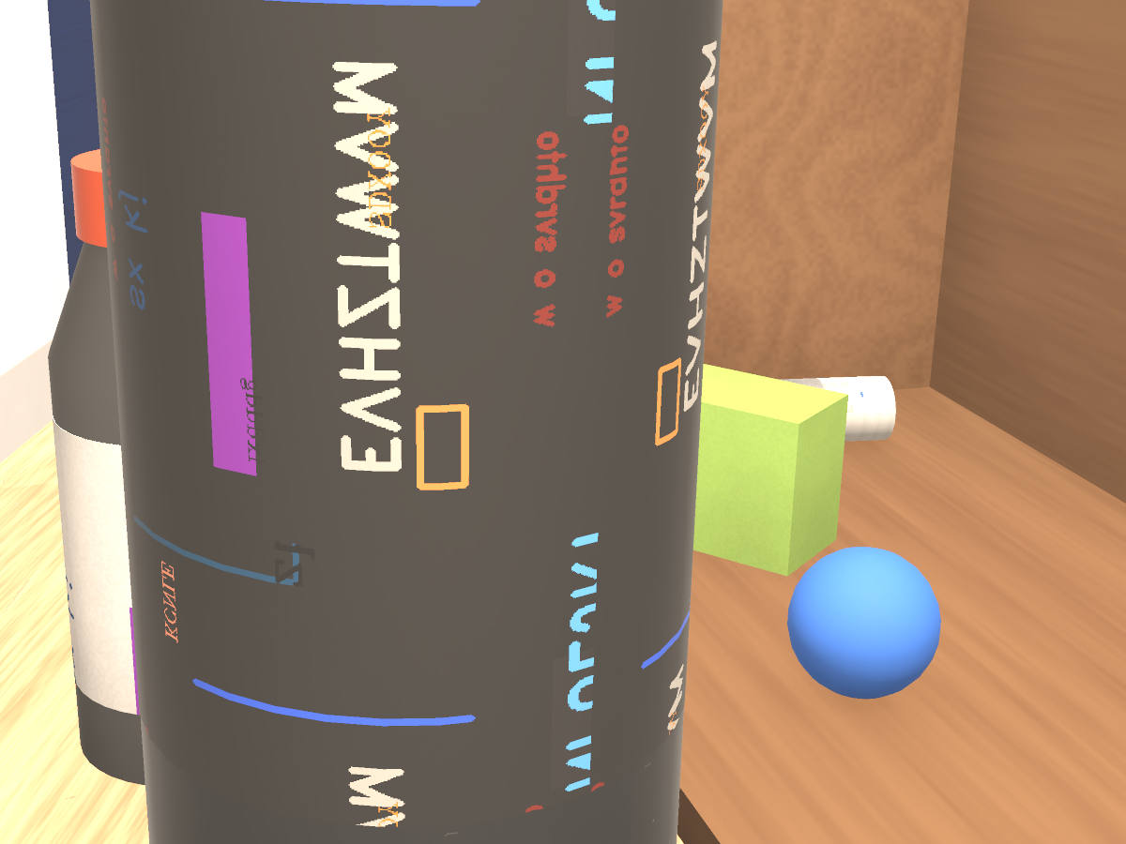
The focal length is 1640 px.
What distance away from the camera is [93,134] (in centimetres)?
302.1

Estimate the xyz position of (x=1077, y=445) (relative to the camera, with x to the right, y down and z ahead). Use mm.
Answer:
(140, 7, 447)

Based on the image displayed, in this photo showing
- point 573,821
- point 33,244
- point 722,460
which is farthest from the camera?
point 33,244

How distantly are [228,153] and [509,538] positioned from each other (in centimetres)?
6.1

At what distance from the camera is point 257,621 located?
221mm

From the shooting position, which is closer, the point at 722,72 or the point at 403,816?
the point at 403,816

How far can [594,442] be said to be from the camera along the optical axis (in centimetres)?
21.8

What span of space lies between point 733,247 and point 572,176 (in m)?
0.283

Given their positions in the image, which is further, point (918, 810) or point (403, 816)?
point (918, 810)

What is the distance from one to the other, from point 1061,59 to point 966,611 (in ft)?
0.538

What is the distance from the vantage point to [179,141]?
204mm

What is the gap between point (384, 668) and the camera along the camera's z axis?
0.719 feet

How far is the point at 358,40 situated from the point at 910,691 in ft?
0.637

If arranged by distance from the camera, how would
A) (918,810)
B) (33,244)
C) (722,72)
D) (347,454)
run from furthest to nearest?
(33,244), (722,72), (918,810), (347,454)

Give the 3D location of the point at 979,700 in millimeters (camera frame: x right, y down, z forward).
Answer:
(83, 56, 327)

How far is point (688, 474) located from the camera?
9.48 inches

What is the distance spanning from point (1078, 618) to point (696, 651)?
88mm

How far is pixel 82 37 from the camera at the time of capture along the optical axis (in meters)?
2.943

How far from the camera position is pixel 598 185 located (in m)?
0.206

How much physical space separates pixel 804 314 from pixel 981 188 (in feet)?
0.207

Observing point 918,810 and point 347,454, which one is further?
point 918,810

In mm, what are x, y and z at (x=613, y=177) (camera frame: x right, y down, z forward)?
(6, -31, 208)

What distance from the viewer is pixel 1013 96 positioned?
463 millimetres
